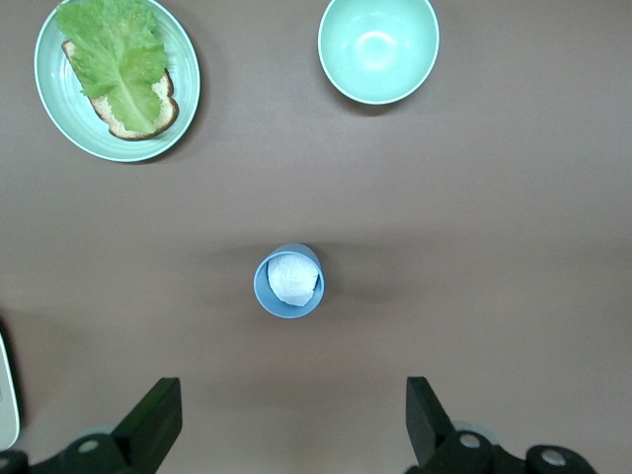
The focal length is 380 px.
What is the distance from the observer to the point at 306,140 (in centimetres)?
49.8

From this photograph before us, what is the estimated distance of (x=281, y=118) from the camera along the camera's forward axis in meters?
0.492

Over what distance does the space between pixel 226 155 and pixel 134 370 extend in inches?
13.74

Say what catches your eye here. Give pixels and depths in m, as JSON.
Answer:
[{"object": "pale green bowl", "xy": [378, 47], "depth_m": 0.465}, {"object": "green plate", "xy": [59, 118], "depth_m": 0.473}]

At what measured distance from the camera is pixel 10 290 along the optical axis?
0.543 m

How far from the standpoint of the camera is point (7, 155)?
1.651 ft

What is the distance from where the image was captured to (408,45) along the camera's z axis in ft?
1.499

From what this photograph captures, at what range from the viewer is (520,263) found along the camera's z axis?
529mm

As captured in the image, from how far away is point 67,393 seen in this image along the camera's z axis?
577 millimetres

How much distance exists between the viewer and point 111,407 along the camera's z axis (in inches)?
22.90

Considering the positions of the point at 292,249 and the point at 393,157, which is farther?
the point at 393,157

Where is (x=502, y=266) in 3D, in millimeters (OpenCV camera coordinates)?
(255, 35, 530)

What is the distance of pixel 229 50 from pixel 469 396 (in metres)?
0.589

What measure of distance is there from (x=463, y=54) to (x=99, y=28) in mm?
439

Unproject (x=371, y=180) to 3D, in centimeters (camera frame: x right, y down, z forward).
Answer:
(7.0, -8.1, 50.8)

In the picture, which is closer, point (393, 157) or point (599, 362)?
point (393, 157)

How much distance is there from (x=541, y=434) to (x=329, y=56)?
2.057ft

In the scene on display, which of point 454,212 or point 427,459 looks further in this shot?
point 454,212
